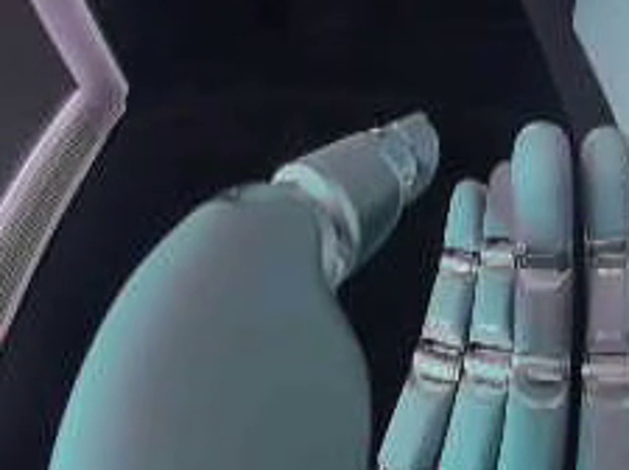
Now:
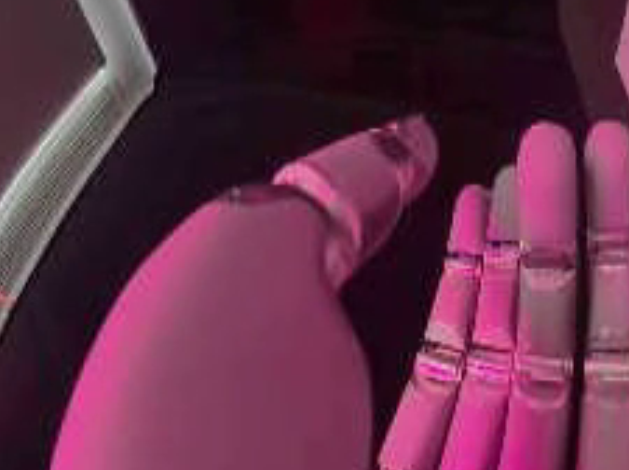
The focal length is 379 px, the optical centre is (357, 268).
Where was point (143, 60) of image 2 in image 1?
[116, 79]
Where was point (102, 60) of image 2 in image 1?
[74, 84]
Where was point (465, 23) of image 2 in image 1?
[430, 8]
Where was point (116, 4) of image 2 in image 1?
[84, 27]
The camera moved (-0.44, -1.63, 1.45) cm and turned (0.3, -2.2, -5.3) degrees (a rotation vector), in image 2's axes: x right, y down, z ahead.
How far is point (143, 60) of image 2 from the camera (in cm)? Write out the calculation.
Same point in image 1: (116, 79)
Lens distortion: too large to triangulate
Depth ≈ 163.8 cm
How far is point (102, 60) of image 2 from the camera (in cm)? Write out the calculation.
Same point in image 1: (74, 84)
Lens distortion: too large to triangulate
Depth ≈ 148.0 cm
